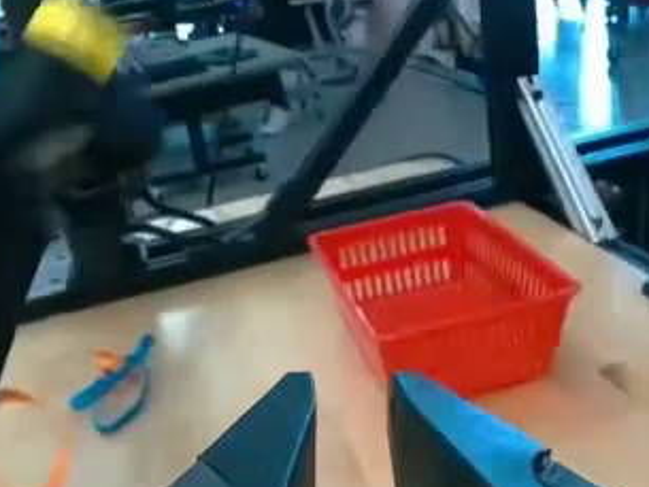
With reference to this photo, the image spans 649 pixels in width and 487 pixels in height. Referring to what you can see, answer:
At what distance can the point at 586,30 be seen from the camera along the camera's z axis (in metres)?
4.046

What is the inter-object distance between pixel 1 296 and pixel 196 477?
21.4 centimetres

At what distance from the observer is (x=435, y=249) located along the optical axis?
48.1 cm

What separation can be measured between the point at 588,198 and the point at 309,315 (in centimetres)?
23.5

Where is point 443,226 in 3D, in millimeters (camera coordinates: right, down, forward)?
(81, -11, 479)

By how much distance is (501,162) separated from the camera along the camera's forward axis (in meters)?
0.604

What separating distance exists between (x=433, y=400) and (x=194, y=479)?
0.038 metres

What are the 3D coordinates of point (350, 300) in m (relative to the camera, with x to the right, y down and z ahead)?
(0.014, 0.032, 0.375)

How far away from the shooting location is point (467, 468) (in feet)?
0.243

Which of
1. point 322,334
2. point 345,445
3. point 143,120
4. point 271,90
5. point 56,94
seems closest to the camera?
point 56,94

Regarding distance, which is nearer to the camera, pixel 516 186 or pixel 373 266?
pixel 373 266

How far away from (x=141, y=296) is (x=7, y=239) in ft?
0.978

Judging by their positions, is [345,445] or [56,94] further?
[345,445]

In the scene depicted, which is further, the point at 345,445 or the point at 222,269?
the point at 222,269

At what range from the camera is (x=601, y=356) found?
386 mm

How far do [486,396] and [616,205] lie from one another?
13.38 inches

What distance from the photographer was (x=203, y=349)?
45.8cm

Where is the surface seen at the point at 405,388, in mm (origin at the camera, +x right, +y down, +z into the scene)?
(12, 21, 99)

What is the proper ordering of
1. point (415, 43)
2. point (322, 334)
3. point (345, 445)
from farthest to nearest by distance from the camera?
point (415, 43), point (322, 334), point (345, 445)

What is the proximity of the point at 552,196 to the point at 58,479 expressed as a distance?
44.4 cm

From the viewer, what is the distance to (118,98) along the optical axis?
0.757 ft

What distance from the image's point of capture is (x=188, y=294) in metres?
0.538

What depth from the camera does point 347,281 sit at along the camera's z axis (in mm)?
471
